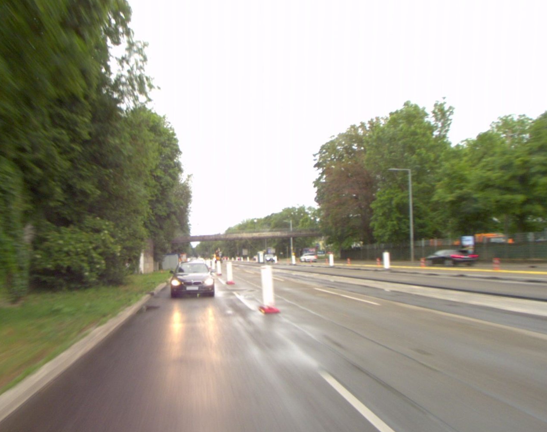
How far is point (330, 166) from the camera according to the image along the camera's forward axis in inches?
2554

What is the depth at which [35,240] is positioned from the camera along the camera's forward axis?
13848 mm

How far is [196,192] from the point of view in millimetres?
60027

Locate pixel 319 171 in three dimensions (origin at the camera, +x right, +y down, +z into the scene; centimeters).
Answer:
(778, -833, 8079)

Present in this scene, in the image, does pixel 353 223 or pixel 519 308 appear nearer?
pixel 519 308

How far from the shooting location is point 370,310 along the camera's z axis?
9.70 m

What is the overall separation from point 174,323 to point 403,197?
4667 cm

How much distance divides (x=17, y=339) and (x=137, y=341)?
2.32 m

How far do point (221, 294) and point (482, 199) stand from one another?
34.1 metres

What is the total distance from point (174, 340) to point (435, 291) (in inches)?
371

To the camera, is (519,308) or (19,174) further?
(19,174)

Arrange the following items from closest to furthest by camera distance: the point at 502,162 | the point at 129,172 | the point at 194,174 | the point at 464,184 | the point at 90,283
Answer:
the point at 90,283 → the point at 129,172 → the point at 502,162 → the point at 464,184 → the point at 194,174

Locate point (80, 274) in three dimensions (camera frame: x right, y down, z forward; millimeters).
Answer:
(-7585, 2242, 13926)

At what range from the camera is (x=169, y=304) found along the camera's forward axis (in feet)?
44.1

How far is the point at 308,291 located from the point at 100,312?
731 cm

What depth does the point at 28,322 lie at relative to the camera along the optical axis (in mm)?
8173

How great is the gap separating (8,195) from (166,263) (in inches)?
1710

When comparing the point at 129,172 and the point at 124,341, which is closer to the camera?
the point at 124,341

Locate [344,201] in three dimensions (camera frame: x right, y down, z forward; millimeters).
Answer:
(10654, -2049, 69390)

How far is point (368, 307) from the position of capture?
10252 mm

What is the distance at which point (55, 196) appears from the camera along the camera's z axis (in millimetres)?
13596

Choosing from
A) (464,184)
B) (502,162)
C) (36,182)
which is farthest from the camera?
(464,184)

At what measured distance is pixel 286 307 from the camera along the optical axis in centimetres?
1037
